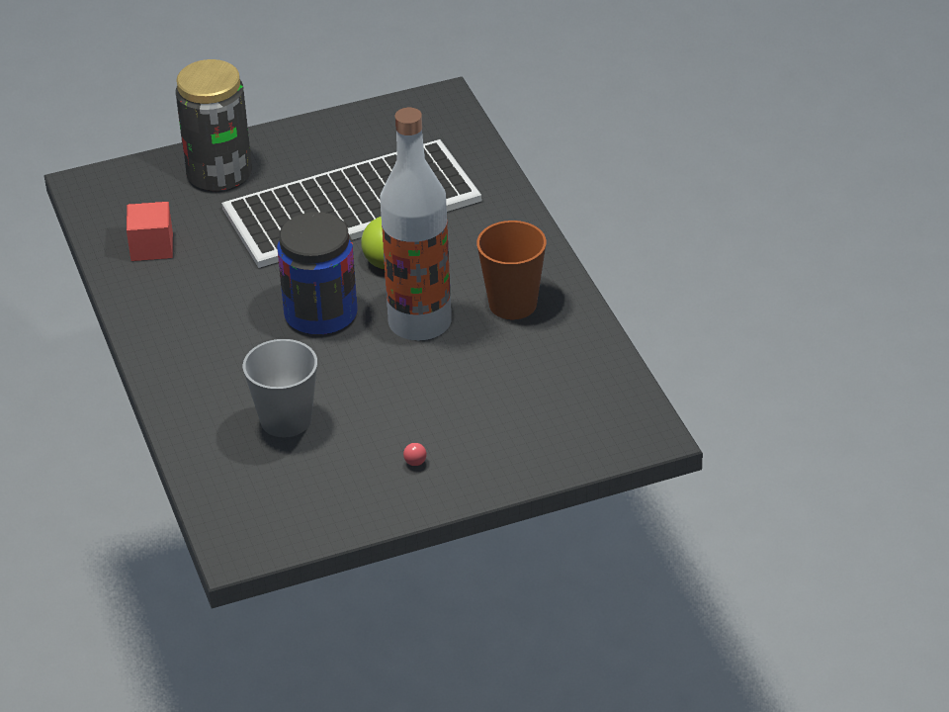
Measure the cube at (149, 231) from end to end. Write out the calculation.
Actual size ≈ 7.0 cm
Opposite edges: (147, 203), (151, 259)
Size in the image = √((151 − 147)² + (259 − 203)²) = 56 px
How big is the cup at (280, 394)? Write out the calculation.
Actual size ≈ 11.0 cm
Opposite edges: (280, 339), (280, 436)
Size in the image = 436 − 339 = 97 px
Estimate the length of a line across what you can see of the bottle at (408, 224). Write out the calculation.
Actual size ≈ 7.4 cm
Opposite edges: (381, 226), (445, 222)
Size in the image = √((445 − 381)² + (226 − 222)²) = 64 px
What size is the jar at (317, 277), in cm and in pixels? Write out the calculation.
Actual size ≈ 14.3 cm
Opposite edges: (311, 213), (323, 333)
Size in the image = √((323 − 311)² + (333 − 213)²) = 121 px
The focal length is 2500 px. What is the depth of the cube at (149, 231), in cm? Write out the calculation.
Distance = focal length × actual size / size in the image = 2500 × 7.0 / 56 = 312.5 cm
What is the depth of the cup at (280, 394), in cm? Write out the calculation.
Distance = focal length × actual size / size in the image = 2500 × 11.0 / 97 = 283.5 cm
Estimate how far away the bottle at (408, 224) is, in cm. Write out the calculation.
Distance = focal length × actual size / size in the image = 2500 × 7.4 / 64 = 289.1 cm
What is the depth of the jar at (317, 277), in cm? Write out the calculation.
Distance = focal length × actual size / size in the image = 2500 × 14.3 / 121 = 295.5 cm
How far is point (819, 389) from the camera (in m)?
4.059
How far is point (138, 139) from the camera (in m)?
4.619
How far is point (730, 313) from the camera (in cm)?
420.5
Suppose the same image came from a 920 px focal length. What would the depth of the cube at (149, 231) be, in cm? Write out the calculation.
Distance = focal length × actual size / size in the image = 920 × 7.0 / 56 = 115.0 cm
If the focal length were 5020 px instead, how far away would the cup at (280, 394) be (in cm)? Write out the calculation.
Distance = focal length × actual size / size in the image = 5020 × 11.0 / 97 = 569.3 cm
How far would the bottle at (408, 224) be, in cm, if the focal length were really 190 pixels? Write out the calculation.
Distance = focal length × actual size / size in the image = 190 × 7.4 / 64 = 22.0 cm
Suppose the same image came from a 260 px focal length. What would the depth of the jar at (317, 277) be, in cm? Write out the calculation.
Distance = focal length × actual size / size in the image = 260 × 14.3 / 121 = 30.7 cm
